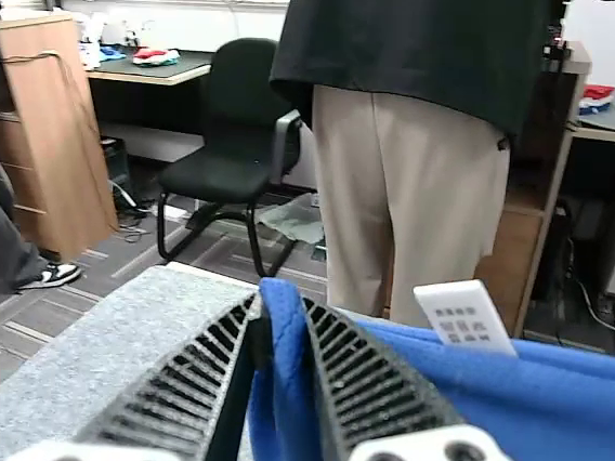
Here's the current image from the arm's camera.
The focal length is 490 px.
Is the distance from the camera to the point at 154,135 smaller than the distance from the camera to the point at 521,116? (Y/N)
N
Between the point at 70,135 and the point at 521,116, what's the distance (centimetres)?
166.1 cm
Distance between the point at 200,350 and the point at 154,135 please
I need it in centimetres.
244.4 cm
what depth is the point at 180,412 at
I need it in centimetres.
8.6 cm
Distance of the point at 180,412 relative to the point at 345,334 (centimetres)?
3.7 cm
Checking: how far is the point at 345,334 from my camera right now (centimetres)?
10.6 cm
